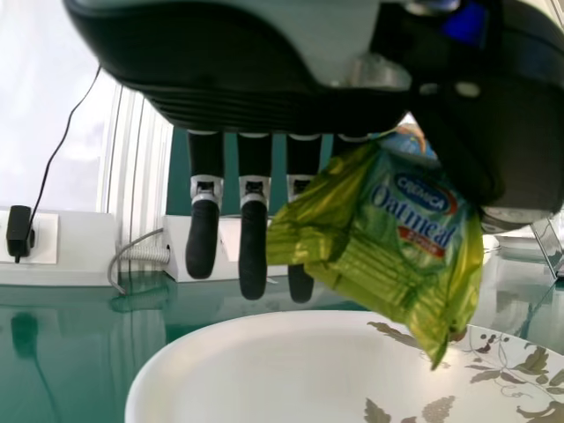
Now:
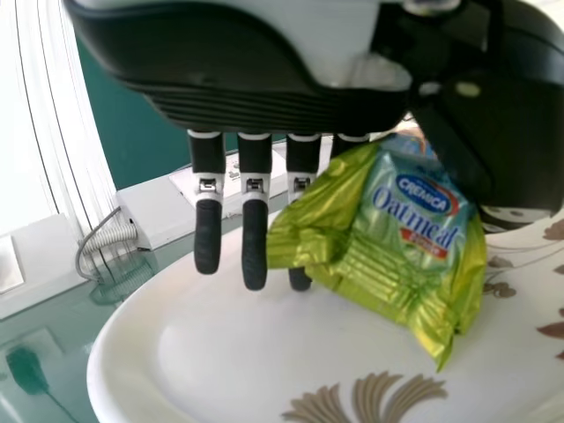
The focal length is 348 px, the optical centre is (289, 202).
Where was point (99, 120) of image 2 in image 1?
[174, 144]
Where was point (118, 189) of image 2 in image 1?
[168, 213]
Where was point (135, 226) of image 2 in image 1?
[169, 253]
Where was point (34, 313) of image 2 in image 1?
[56, 295]
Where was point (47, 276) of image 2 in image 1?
[78, 267]
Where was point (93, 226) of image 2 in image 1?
[133, 238]
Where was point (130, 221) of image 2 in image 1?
[167, 247]
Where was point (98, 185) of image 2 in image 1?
[151, 202]
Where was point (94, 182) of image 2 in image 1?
[149, 198]
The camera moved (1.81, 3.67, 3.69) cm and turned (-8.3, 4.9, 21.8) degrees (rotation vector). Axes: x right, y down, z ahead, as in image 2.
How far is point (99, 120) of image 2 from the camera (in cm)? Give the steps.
In image 1: (174, 144)
Lens distortion: too large to triangulate
Estimated depth ≈ 41.8 cm
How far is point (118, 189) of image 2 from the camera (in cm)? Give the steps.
In image 1: (168, 213)
Lens distortion: too large to triangulate
Estimated depth ≈ 42.0 cm
